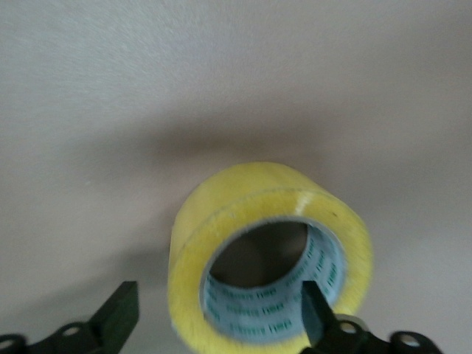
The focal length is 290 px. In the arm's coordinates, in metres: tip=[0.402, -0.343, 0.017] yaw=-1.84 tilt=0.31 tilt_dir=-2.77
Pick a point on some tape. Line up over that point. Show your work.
Tape: at (269, 254)
Where the gripper would land: (214, 261)
Error right in the picture: about 0.038 m
Error up in the picture: about -0.001 m
Picture right, in the arm's axes = (cos(yaw), sin(yaw)) = (cos(-1.84), sin(-1.84)) = (-0.266, -0.964)
Picture up, in the arm's axes = (-sin(yaw), cos(yaw)) = (0.964, -0.266)
Move = error right * picture right + error up * picture up = 0.038 * (-0.266, -0.964) + (-0.001) * (0.964, -0.266) = (-0.011, -0.036) m
New position = tip + move = (0.402, -0.343) + (-0.011, -0.036) = (0.391, -0.379) m
Distance to move = sqrt((-0.011)^2 + (-0.036)^2) = 0.038 m
Lined up to begin with (within 0.02 m)? 0.038 >= 0.02, so no
